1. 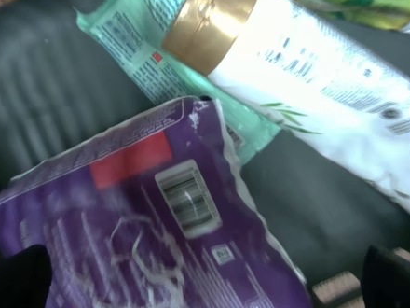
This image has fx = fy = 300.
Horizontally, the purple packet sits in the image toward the left.
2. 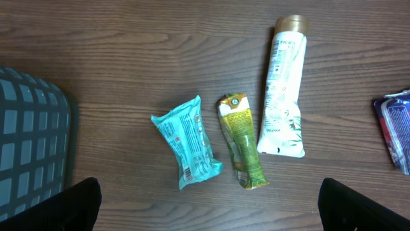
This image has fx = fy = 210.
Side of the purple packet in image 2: right.
